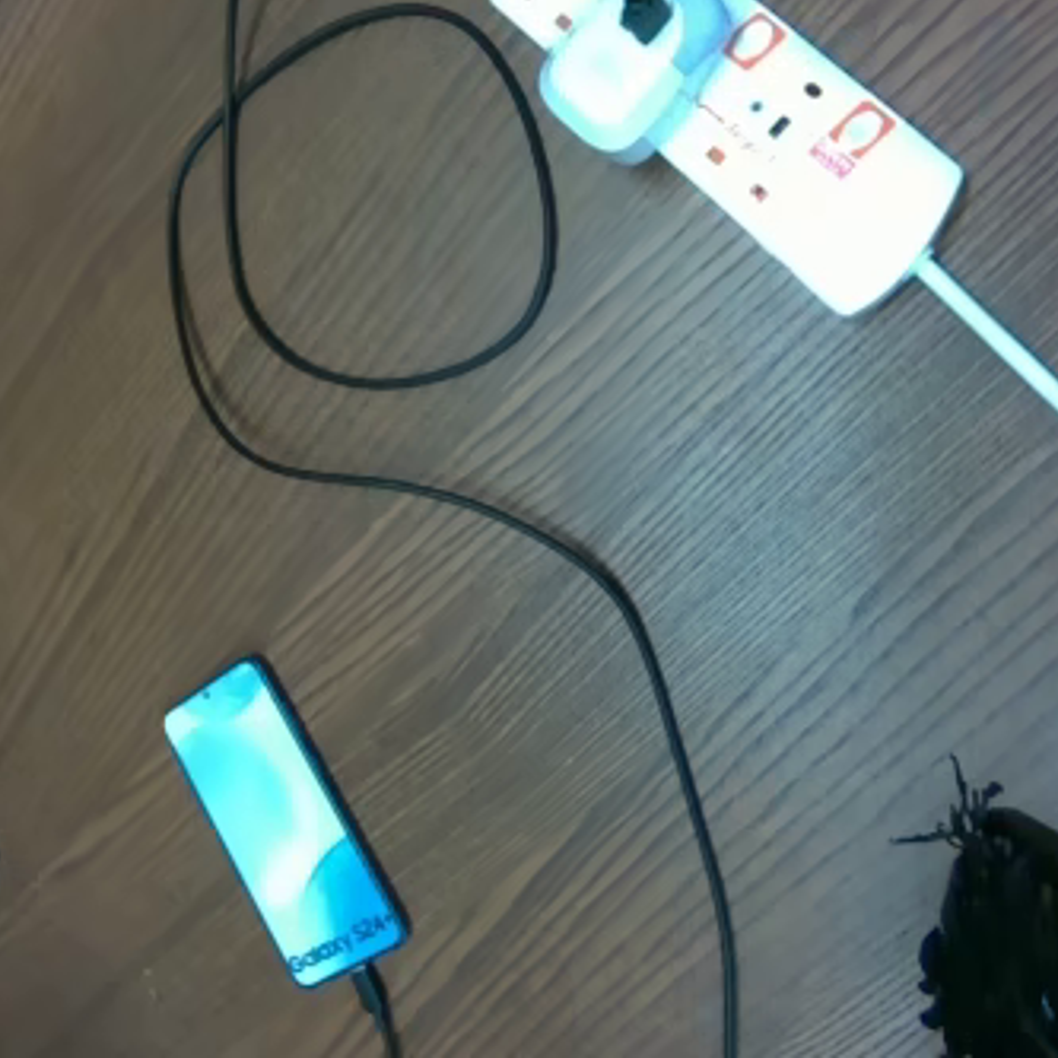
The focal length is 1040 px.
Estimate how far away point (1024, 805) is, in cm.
38.7
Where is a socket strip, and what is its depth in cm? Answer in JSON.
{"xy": [821, 169], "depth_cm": 37.8}
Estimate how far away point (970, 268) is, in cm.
38.3
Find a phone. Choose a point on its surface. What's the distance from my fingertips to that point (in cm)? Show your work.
Where the fingertips would meet: at (458, 860), depth ≈ 9.5 cm
Phone: at (255, 770), depth ≈ 52.4 cm
Ahead = object depth − fingertip depth = 52.4 − 9.5 = 42.9 cm
Right of the fingertips ≈ -10.4 cm
Down from the fingertips ≈ 11.2 cm
Total distance = √(ahead² + right² + down²) = √(42.9² + (-10.4)² + 11.2²) = 45.5 cm
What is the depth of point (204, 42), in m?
0.521
